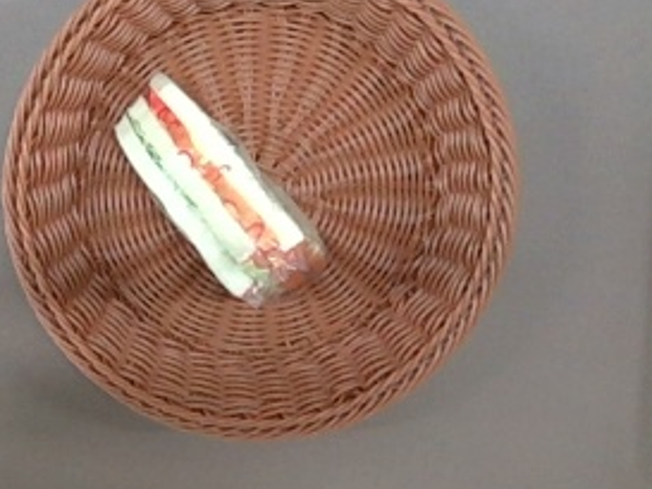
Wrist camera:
Between the surface at (598, 358) and the surface at (56, 113), the one closer to the camera is the surface at (56, 113).
In this image, the depth of the surface at (63, 225) is roughly 54.9 centimeters.
The picture puts the surface at (409, 5) at a depth of 51.6 centimeters.
